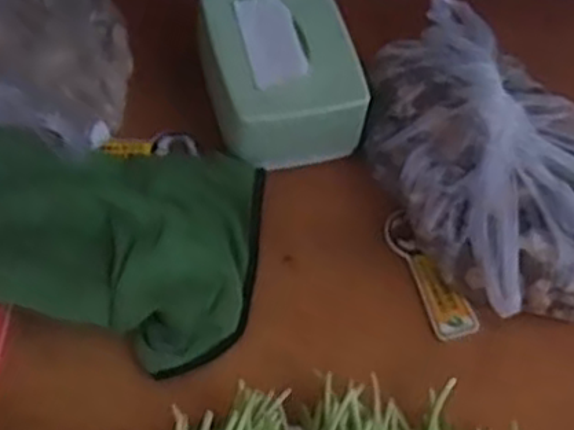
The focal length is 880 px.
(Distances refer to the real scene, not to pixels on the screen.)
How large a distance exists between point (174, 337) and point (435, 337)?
19.3 centimetres

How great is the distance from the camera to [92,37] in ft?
2.472

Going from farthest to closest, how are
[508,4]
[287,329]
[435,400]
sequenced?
[508,4]
[287,329]
[435,400]

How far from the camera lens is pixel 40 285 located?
0.595 meters

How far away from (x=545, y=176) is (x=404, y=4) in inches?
10.46

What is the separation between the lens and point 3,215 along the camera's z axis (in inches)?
23.97

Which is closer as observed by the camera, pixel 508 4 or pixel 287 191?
pixel 287 191

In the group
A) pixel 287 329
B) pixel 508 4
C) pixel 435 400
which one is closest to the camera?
pixel 435 400

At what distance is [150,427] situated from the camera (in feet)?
1.947

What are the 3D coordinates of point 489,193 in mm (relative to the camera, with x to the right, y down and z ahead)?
(147, -16, 643)

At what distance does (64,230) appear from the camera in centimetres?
60.8

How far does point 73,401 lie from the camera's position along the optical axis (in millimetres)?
594

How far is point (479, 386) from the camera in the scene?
0.639 m

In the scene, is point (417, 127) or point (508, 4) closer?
point (417, 127)

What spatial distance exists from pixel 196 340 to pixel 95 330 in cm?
7.1

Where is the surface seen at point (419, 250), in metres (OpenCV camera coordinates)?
(0.102, 0.028, 0.686)

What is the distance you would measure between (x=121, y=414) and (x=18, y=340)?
9.0 centimetres

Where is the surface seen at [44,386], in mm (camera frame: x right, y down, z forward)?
(-165, 117, 597)

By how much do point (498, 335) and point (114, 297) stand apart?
28.5 cm

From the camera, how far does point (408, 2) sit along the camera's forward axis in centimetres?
84.6

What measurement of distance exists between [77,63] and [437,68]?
0.298 meters

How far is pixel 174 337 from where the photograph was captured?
609 mm

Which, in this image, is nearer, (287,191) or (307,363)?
(307,363)
